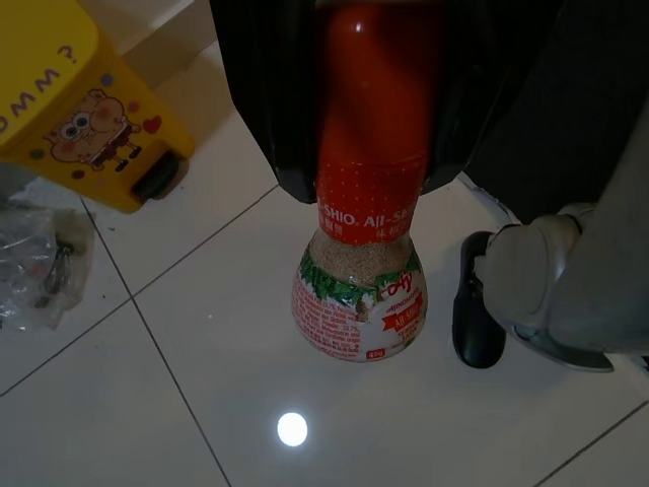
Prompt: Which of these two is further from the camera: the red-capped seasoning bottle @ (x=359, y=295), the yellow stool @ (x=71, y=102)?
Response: In terms of distance to the camera, between the red-capped seasoning bottle @ (x=359, y=295) and the yellow stool @ (x=71, y=102) the larger belongs to the yellow stool.

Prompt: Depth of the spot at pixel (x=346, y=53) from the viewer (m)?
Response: The camera is separated from the spot at pixel (x=346, y=53) by 0.063 meters.

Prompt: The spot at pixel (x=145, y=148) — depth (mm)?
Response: Seen from the camera, the spot at pixel (x=145, y=148) lies at a depth of 591 millimeters.

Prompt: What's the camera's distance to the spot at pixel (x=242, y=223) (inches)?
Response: The camera sees the spot at pixel (x=242, y=223) at a depth of 25.3 inches.

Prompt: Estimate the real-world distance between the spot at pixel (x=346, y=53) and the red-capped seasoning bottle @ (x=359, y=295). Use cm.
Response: The straight-line distance between the spot at pixel (x=346, y=53) and the red-capped seasoning bottle @ (x=359, y=295) is 5.7 centimeters.

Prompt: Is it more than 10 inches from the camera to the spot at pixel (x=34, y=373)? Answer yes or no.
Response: yes

